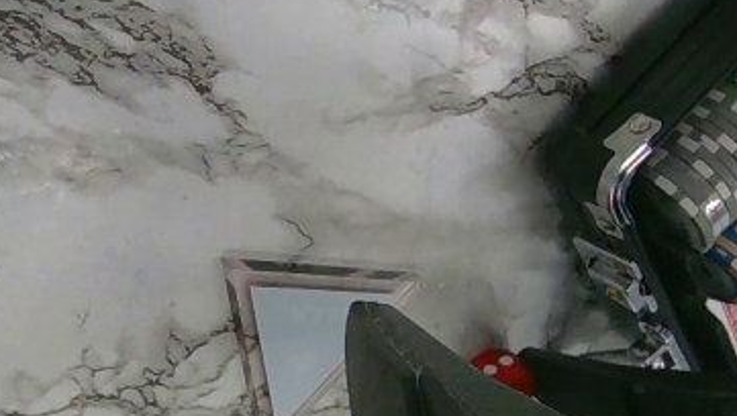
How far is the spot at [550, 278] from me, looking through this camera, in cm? 32.7
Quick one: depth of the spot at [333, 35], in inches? 9.0
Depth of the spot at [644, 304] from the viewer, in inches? 12.0
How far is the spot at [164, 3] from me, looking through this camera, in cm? 19.7
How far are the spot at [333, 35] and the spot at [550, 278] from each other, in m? 0.140
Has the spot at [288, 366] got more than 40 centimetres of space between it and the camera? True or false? False
